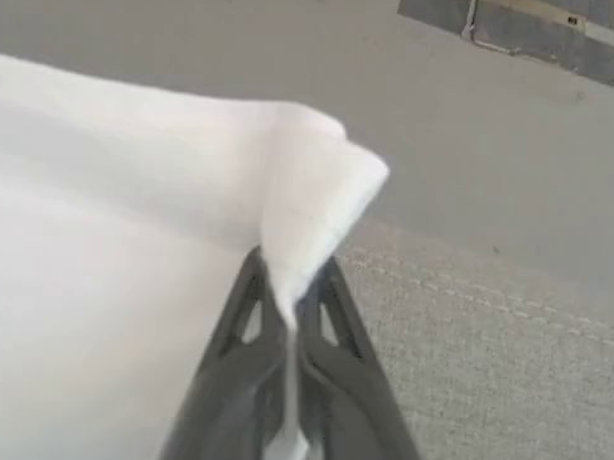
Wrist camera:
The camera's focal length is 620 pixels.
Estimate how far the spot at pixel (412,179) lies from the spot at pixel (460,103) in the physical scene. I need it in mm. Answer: 98 millimeters
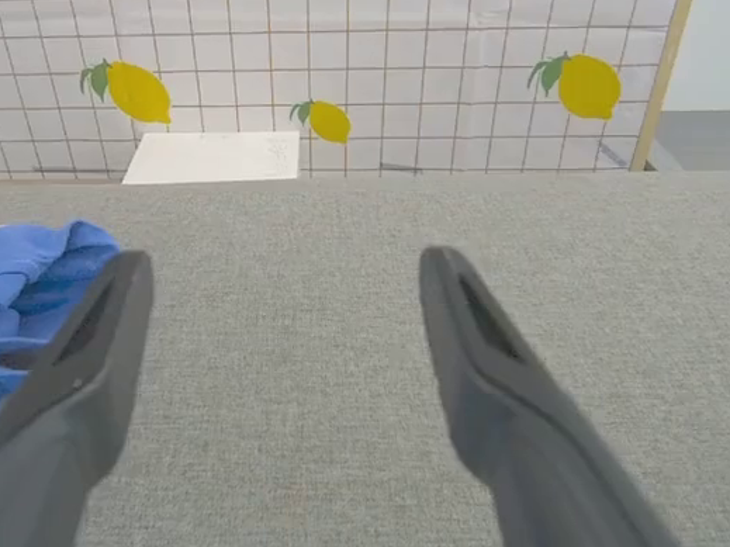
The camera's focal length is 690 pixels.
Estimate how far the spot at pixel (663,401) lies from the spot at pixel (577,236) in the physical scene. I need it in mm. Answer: 119 millimeters
